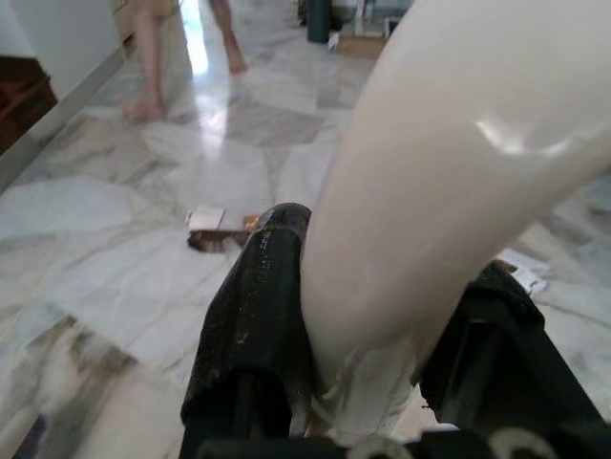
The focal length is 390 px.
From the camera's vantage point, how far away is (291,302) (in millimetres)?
63

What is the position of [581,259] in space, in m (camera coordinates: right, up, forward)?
(0.764, -0.097, 1.064)

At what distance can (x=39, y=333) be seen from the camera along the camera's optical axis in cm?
87.3

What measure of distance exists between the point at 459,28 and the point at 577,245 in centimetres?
128.7

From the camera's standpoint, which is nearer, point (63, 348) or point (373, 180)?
point (373, 180)

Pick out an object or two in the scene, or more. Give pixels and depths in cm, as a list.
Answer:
- dustpan handle (449, 172): 6.7 cm

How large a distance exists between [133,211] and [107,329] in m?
0.383

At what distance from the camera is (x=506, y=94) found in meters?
0.061

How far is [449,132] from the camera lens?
0.066m

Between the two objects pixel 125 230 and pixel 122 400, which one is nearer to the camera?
pixel 122 400

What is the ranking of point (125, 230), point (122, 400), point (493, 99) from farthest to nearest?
point (125, 230), point (122, 400), point (493, 99)

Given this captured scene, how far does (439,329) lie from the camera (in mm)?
70

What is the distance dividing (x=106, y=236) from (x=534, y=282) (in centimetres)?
111.4

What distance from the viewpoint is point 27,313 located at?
2.973ft

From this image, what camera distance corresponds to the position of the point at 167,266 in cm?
100.1

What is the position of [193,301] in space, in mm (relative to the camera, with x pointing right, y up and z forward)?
(-270, -186, 934)

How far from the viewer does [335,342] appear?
0.208 ft

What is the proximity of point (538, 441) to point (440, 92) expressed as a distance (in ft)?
0.193
